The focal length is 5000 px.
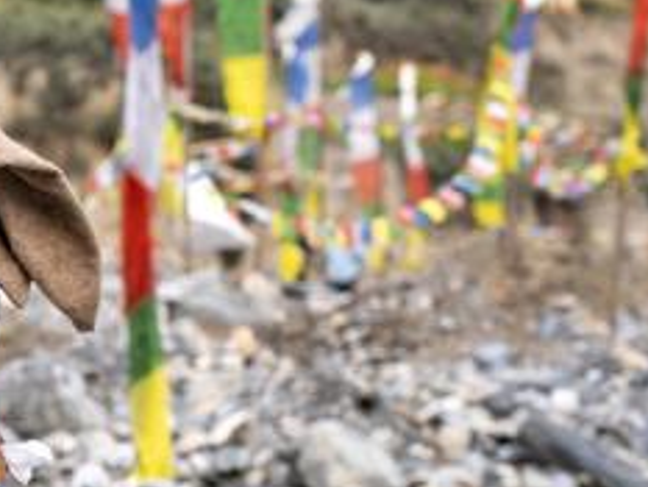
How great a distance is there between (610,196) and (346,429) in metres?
38.8

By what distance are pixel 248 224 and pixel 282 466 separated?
18.3 m

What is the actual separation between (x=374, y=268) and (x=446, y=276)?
1.91m

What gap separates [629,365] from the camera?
93.3 ft

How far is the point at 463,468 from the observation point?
20652 millimetres

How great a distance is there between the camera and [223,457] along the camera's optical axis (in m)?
19.9

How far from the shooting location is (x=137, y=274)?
1554cm

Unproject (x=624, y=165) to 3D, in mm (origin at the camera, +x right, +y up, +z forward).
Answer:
(1792, 465, 30003)

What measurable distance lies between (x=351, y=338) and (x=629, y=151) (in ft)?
6.93

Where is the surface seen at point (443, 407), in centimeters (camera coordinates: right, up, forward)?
(53, -73, 2234)

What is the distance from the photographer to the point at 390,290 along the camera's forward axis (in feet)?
102

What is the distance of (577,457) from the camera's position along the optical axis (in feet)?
69.0

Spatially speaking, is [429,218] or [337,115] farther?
[337,115]

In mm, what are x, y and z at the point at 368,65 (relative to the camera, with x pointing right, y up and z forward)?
(288, 1157, 32567)

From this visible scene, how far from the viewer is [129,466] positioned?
19.8 metres

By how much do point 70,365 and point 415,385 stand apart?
2.15 metres

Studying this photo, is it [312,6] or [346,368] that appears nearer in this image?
[346,368]

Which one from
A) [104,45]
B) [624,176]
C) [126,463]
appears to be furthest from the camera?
[104,45]

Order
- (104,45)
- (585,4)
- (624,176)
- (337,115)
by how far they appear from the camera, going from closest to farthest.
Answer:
(624,176) → (337,115) → (104,45) → (585,4)

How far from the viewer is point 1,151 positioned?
6.58 metres

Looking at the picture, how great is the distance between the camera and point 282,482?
1963cm

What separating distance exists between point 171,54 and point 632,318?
11319mm

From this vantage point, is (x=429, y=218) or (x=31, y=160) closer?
(x=31, y=160)
